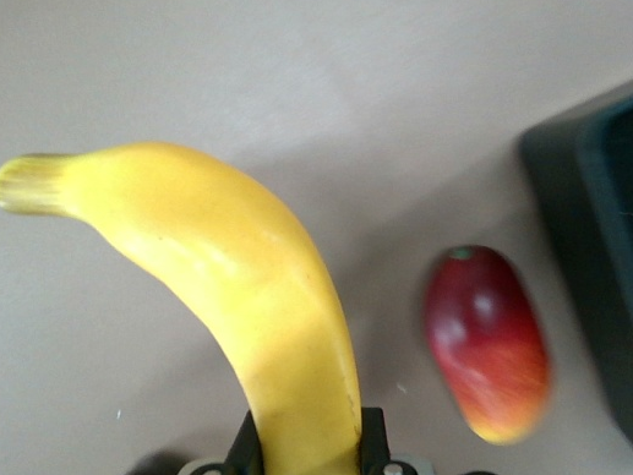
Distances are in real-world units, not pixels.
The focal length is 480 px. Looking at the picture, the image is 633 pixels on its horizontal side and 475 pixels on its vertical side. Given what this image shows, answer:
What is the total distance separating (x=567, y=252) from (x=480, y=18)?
13.9 cm

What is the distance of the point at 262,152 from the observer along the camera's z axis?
28.0 centimetres

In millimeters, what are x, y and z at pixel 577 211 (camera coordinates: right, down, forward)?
(122, -12, 215)

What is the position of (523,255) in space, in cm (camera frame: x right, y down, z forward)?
(12.9, 1.1, 28.8)

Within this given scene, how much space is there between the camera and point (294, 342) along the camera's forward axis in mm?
126

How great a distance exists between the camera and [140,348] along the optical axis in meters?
0.306

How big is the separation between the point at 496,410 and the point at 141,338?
0.220 metres

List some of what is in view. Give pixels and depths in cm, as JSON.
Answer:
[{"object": "banana", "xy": [249, 287], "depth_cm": 12.4}]

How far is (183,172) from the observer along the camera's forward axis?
12.8 centimetres

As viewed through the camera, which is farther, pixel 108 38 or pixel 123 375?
pixel 123 375

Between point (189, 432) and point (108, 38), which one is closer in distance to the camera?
point (108, 38)

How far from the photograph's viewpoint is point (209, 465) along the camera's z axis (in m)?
0.119

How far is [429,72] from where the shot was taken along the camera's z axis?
269mm

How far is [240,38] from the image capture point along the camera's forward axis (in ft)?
0.880

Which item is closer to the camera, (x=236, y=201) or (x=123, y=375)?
(x=236, y=201)

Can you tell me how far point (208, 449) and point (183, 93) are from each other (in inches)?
9.03

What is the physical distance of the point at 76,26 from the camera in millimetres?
270

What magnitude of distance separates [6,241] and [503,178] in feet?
0.986
